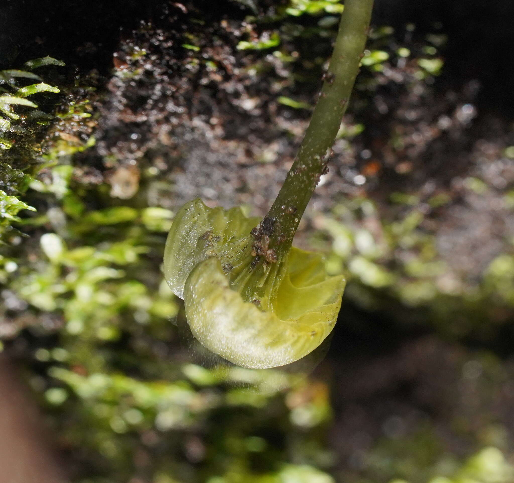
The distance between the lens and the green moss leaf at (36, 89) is 51 mm.
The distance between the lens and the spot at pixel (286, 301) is 53 mm.
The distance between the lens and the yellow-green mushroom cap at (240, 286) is 51 mm.
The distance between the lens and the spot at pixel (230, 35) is 61 mm.
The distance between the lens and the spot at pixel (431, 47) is 67 mm.
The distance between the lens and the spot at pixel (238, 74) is 65 mm.
